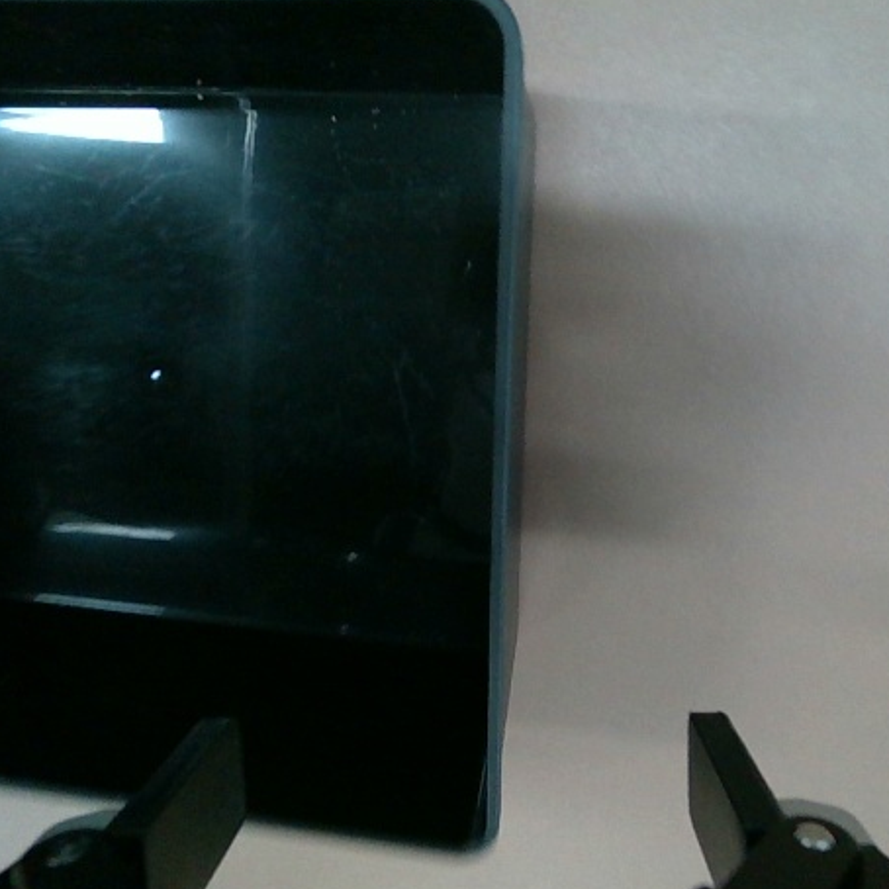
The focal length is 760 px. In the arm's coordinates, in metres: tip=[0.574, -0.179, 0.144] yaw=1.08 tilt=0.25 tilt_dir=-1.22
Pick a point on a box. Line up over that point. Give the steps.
Box: pixel (506, 369)
Going straight down, the gripper lands at: (502, 620)
Offset right in the image ≈ 0.001 m
Offset up in the image ≈ 0.068 m
Image right, in the arm's axes = (cos(yaw), sin(yaw)) = (cos(1.08), sin(1.08)) = (0.471, 0.882)
Image up, in the arm's axes = (-sin(yaw), cos(yaw)) = (-0.882, 0.471)
Move = offset right * image right + offset up * image up = 0.001 * (0.471, 0.882) + 0.068 * (-0.882, 0.471) = (-0.060, 0.033) m
Target = tip + move = (0.574, -0.179) + (-0.060, 0.033) = (0.514, -0.146) m
Distance to move = sqrt((-0.060)^2 + 0.033^2) = 0.068 m
Lined up already (within 0.02 m)? 0.068 >= 0.02, so no
